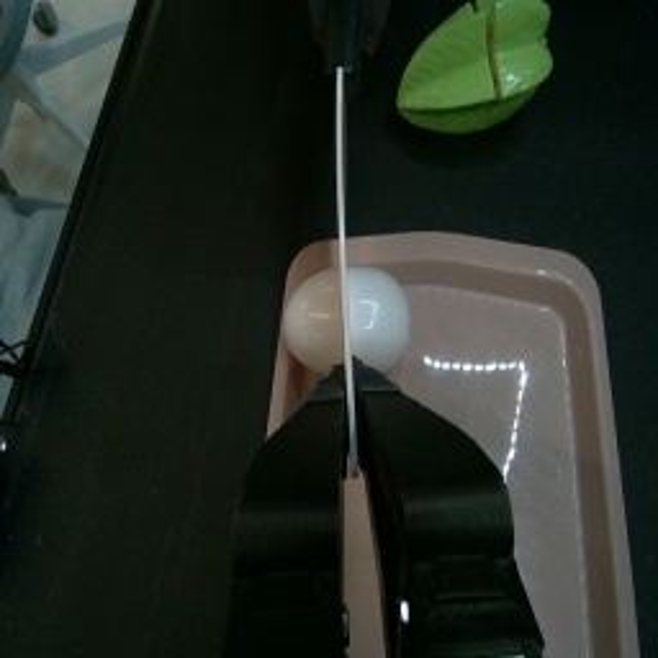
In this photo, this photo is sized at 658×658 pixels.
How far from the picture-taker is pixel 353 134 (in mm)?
231

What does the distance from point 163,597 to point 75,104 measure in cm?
177.1

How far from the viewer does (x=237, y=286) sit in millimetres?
230

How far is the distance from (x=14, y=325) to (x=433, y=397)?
16.68 inches

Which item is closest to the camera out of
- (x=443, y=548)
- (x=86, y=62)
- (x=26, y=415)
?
(x=443, y=548)

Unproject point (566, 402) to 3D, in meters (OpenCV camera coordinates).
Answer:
(0.101, 0.024, 0.171)

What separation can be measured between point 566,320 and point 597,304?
0.49 inches

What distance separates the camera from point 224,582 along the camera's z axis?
0.608 feet

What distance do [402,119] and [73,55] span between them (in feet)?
5.418

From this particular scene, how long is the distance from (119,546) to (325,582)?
0.169 meters

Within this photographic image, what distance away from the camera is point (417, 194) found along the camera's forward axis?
0.213m

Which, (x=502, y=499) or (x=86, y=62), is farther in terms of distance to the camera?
(x=86, y=62)

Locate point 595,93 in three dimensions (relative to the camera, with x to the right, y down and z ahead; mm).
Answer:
(143, -95, 216)

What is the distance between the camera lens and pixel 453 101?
0.620 feet

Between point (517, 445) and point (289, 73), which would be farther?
point (289, 73)

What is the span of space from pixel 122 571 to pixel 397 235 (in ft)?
0.592

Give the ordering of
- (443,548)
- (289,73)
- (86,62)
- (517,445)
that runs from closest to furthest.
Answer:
(443,548) < (517,445) < (289,73) < (86,62)

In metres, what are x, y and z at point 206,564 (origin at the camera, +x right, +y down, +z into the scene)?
(-0.058, 0.083, 0.189)

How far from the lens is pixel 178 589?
18.7 cm

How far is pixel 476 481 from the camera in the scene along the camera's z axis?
76mm

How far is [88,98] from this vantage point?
1527mm

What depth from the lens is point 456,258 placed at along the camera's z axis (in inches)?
7.41

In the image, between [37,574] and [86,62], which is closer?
[37,574]
